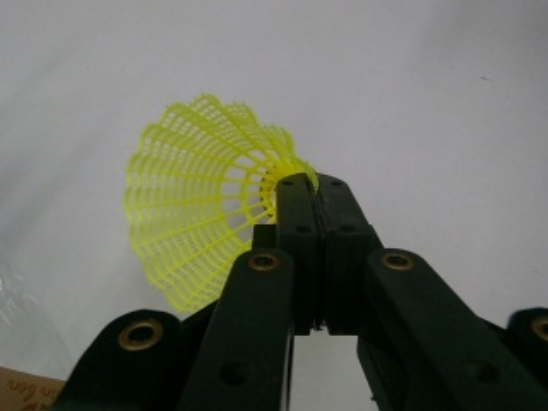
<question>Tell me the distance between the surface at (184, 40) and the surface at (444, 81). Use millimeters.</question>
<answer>The distance is about 162 mm.</answer>
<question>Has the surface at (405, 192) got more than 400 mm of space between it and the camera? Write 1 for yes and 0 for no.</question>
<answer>0</answer>
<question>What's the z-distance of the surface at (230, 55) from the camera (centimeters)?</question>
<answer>The camera is 22.9 cm from the surface at (230, 55).</answer>
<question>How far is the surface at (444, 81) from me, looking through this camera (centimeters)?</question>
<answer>20.8 cm, roughly.</answer>
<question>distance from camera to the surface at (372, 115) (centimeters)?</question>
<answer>19.9 cm.</answer>
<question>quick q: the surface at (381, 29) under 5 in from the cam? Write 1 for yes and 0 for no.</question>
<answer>0</answer>
